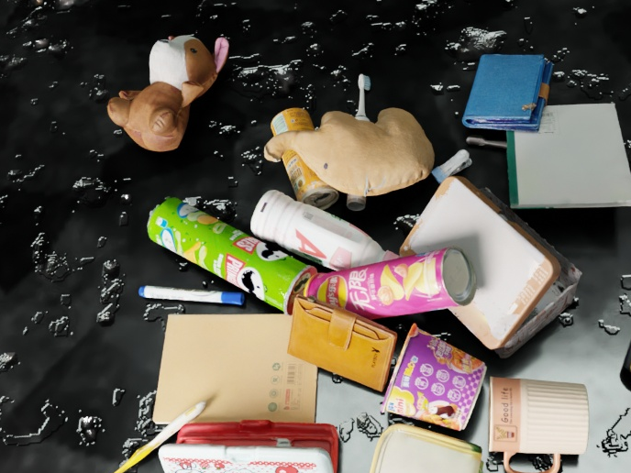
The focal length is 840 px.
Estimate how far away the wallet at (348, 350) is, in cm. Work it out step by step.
Edge pixels: (291, 321), (392, 361)
Actual size across the line of sight ≈ 13.1 cm
Size in pixels = √((392 - 291)² + (361 - 321)²) = 109 px
Depth = focal length × actual size / size in pixels = 840 × 13.1 / 109 = 101.0 cm
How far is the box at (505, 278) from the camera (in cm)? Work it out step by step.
Edge pixels: (423, 209), (551, 321)
Actual size across the line of sight ≈ 20.3 cm
Size in pixels = √((551 - 423)² + (321 - 209)²) = 170 px
Depth = focal length × actual size / size in pixels = 840 × 20.3 / 170 = 100.3 cm
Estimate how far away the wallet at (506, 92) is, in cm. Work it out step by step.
Edge pixels: (470, 92), (549, 92)
Actual size across the line of sight ≈ 11.0 cm
Size in pixels = 549 - 470 = 79 px
Depth = focal length × actual size / size in pixels = 840 × 11.0 / 79 = 117.0 cm
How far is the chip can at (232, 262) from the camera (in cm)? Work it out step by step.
Edge pixels: (150, 212), (301, 290)
Actual size across the line of sight ≈ 22.5 cm
Size in pixels = √((301 - 150)² + (290 - 212)²) = 170 px
Depth = focal length × actual size / size in pixels = 840 × 22.5 / 170 = 111.2 cm
